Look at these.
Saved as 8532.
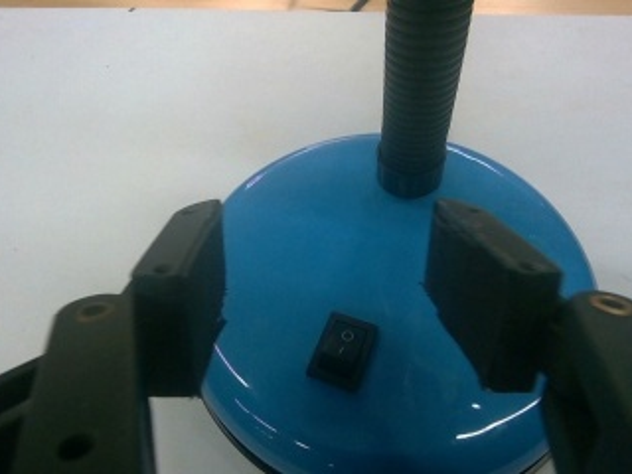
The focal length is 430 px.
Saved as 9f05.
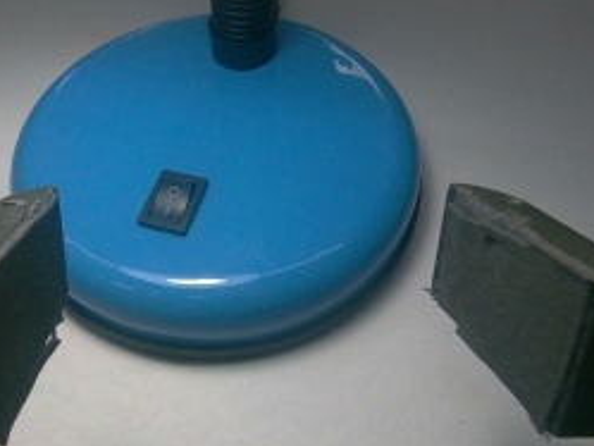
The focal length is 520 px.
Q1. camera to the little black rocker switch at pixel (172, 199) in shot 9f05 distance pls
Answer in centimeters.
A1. 15.0

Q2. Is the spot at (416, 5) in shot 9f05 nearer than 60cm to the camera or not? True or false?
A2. true

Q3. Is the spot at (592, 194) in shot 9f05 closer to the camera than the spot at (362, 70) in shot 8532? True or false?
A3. true

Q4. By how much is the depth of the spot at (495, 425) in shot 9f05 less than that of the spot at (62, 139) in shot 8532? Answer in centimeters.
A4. 8.9

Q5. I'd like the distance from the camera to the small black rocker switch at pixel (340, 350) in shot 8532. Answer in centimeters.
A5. 12.5

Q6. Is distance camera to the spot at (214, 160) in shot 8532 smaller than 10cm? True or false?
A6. false

